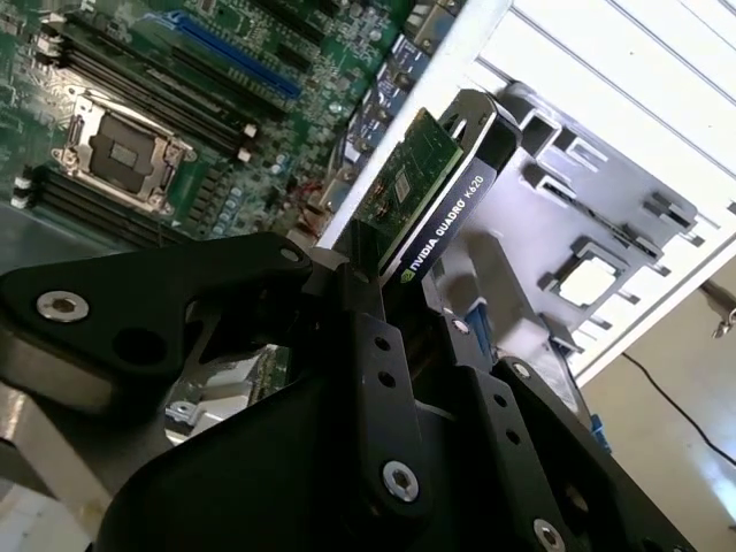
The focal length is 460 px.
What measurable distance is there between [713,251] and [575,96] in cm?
22.0

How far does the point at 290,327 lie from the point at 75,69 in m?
0.339

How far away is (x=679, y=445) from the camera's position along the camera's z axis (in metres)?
1.898

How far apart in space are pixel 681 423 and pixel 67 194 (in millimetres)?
2207

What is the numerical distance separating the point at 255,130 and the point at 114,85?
0.108 meters

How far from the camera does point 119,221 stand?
1.299 ft

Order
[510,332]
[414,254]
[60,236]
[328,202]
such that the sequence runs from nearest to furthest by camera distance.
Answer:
[414,254]
[328,202]
[510,332]
[60,236]

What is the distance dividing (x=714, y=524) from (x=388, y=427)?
2989 millimetres

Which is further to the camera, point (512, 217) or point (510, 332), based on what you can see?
point (512, 217)

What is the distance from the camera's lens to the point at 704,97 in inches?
14.31

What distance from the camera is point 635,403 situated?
1752 millimetres

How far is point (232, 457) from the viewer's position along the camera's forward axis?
0.063 m

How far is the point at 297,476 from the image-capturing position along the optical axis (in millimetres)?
65

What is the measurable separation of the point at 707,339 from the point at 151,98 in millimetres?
1891

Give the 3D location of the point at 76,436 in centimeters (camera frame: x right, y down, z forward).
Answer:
(-3.9, 2.2, 6.1)

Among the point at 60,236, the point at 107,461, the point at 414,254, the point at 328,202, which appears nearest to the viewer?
the point at 107,461

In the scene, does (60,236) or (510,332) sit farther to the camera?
(60,236)

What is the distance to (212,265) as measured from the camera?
0.296ft

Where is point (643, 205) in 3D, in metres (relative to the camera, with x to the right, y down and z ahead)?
(0.247, -0.062, 0.403)

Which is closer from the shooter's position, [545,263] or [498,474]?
[498,474]

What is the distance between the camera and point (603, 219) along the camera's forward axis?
40.9cm

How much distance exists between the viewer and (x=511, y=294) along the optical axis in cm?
33.5

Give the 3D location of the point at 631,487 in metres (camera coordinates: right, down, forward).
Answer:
(0.051, 0.040, 0.086)
